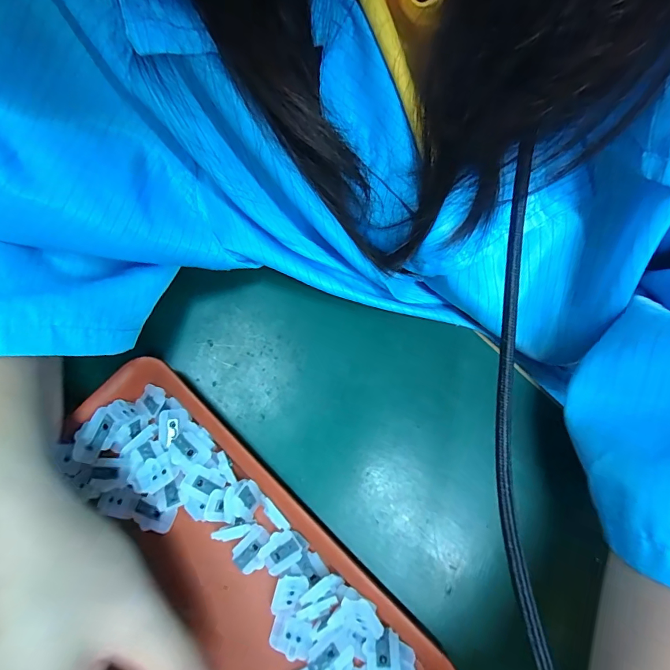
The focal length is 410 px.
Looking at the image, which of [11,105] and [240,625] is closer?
[11,105]

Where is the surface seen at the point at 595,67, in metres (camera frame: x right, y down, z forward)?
(0.086, -0.088, 0.137)

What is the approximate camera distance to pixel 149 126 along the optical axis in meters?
0.218

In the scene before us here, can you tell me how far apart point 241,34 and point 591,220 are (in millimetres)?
169

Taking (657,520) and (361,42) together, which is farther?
(361,42)

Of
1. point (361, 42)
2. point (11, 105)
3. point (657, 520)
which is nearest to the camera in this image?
point (657, 520)

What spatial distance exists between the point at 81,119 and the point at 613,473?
290mm

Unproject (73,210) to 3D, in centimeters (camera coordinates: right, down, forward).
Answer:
(-12.5, -6.0, 19.8)

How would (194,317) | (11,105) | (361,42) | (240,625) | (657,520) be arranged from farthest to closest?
(194,317), (240,625), (11,105), (361,42), (657,520)

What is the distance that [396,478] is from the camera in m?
0.233

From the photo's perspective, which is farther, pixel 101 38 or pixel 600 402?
pixel 600 402

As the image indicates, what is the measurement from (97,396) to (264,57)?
0.192 m

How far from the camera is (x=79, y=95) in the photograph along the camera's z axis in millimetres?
198

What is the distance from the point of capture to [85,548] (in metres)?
0.154

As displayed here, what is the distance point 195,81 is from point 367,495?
0.219m

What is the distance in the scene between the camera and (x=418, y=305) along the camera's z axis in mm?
249

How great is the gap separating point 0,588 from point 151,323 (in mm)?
145

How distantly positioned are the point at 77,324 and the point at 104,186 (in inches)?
2.77

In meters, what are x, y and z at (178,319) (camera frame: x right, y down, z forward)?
(-0.098, -0.010, 0.259)

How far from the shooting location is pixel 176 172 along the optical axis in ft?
0.773

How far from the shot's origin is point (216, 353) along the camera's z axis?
25.8cm

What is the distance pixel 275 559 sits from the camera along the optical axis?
0.697 ft

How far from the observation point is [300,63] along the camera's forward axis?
0.565ft
